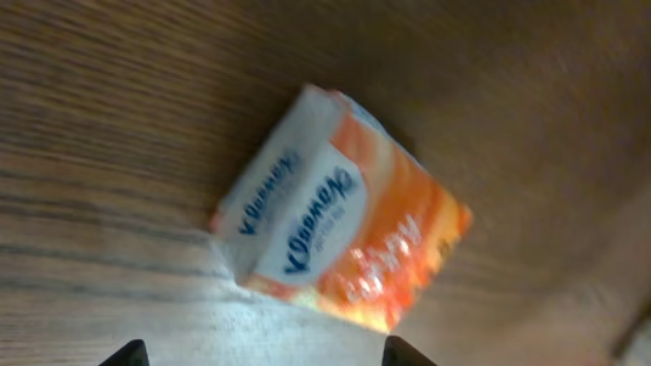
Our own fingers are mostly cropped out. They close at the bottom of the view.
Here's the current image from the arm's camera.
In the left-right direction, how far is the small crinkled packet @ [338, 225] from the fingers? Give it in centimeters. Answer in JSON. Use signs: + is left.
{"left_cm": -2.0}

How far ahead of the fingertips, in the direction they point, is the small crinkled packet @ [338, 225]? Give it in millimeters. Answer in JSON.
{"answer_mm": 23}

